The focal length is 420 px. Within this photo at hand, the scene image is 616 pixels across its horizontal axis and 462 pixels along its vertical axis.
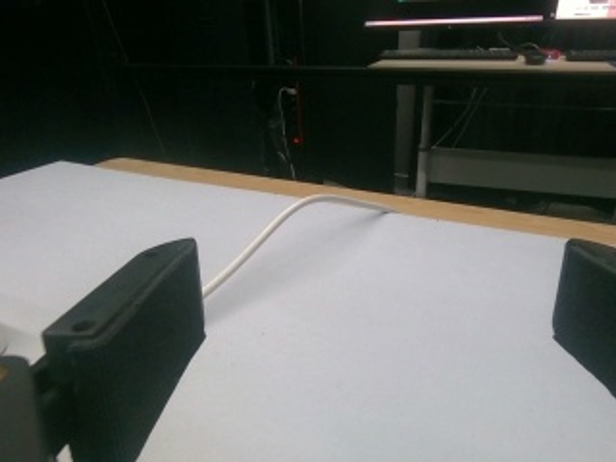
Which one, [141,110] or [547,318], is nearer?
[547,318]

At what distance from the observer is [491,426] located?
213 millimetres

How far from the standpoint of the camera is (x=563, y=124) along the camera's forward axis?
1.971m

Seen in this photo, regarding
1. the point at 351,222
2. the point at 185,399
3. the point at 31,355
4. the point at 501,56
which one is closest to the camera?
the point at 185,399

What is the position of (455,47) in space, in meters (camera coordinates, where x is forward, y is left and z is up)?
(1.518, -0.548, 0.683)

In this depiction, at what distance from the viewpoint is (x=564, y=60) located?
1.153 meters

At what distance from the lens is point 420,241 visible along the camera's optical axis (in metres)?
0.400

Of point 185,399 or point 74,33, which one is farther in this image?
point 74,33

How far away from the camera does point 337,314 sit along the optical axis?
304mm

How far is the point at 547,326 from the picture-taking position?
0.919 feet

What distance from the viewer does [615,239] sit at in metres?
0.434

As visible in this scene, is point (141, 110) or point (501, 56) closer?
point (501, 56)

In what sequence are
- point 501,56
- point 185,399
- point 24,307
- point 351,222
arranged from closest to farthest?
point 185,399
point 24,307
point 351,222
point 501,56

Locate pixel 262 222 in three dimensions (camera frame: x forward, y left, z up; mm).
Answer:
(456, 48, 9)

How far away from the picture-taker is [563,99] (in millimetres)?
1931

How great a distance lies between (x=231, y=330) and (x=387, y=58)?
131.2 cm

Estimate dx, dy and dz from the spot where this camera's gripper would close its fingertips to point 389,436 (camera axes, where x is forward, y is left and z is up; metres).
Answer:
(0.100, -0.027, -0.099)

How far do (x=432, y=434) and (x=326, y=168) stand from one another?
79.85 inches

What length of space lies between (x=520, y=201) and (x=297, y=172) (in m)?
1.150

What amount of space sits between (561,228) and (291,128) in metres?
1.842

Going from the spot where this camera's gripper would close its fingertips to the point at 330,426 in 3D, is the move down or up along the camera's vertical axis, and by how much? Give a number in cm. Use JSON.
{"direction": "down", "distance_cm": 9.6}

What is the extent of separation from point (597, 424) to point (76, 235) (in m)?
0.465

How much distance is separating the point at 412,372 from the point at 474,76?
950 millimetres

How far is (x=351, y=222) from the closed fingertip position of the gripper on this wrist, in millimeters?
336

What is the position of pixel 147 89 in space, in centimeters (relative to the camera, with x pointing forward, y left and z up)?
(153.6, 57.7, 51.1)

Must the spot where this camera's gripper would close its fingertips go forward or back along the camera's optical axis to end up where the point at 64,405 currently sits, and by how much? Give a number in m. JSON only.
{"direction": "back", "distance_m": 0.052}

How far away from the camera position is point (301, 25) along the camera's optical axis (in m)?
2.038
